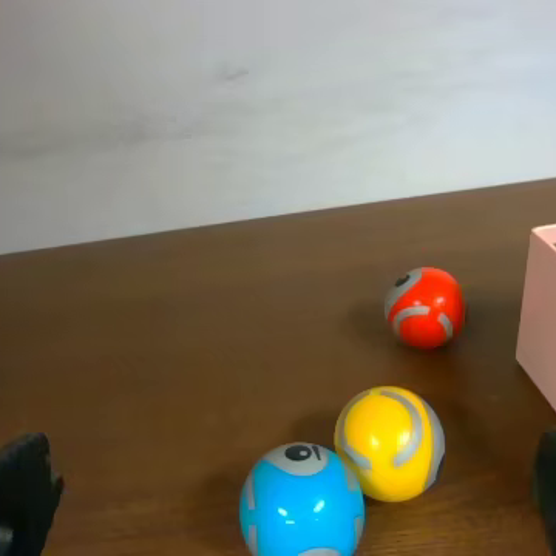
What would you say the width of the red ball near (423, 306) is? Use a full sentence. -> The real width of the red ball near (423, 306) is roughly 2.1 inches.
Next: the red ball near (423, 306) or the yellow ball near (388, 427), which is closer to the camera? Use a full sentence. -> Between the red ball near (423, 306) and the yellow ball near (388, 427), the one that comes first in depth is the yellow ball.
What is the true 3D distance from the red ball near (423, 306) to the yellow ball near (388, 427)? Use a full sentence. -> The red ball near (423, 306) and the yellow ball near (388, 427) sit about 4.7 inches from each other.
